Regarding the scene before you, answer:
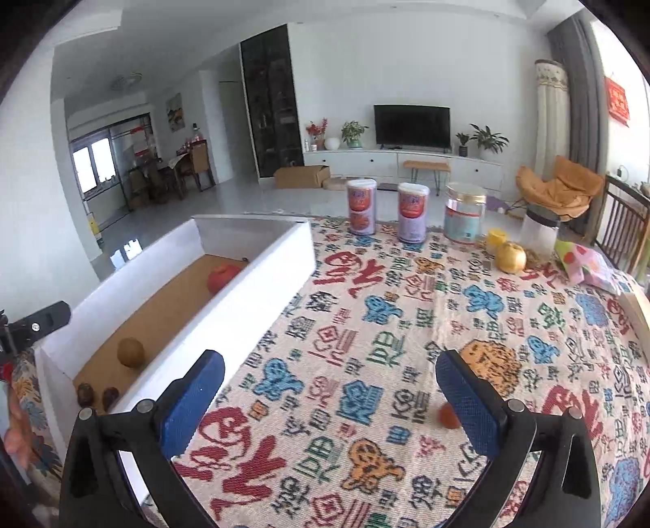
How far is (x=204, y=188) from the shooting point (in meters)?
3.793

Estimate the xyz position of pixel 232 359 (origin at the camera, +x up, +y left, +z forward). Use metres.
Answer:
(-0.099, 0.119, 0.284)

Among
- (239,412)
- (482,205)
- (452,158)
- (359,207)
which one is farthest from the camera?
(452,158)

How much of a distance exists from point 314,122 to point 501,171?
228.9cm

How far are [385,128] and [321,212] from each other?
1.361 m

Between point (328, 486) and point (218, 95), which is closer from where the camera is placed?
point (328, 486)

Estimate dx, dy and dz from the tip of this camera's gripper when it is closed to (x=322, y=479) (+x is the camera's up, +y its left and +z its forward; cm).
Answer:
(-14.9, 0.7, 4.9)

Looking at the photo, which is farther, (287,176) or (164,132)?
(164,132)

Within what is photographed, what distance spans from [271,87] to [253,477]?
3.620 m

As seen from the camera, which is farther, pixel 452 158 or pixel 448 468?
pixel 452 158

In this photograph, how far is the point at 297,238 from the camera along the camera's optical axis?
1.258 feet

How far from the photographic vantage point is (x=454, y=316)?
0.329 m

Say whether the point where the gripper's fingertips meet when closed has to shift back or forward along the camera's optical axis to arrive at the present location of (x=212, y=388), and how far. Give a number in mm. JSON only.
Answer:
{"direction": "back", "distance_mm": 38}

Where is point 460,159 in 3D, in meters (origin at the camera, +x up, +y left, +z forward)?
(1.287, -1.406, 2.182)

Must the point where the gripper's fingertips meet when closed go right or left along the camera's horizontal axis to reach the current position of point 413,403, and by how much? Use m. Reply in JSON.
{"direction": "right", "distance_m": 0.089}

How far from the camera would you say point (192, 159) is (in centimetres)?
335.2

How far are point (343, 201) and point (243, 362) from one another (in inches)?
88.89

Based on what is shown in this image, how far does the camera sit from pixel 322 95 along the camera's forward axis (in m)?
2.475

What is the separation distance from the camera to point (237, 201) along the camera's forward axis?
2837 mm

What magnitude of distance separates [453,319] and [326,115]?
10.211 feet

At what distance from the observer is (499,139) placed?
6.285ft

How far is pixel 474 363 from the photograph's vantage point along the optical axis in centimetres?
25.9

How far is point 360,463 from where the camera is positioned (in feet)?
0.621

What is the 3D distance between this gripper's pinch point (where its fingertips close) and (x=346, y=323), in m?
0.218

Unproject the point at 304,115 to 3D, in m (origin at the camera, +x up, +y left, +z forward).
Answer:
(2.055, 0.307, 2.626)

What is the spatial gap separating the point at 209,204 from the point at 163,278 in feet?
9.642

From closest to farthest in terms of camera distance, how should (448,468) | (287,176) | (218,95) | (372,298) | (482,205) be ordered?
(448,468), (372,298), (482,205), (287,176), (218,95)
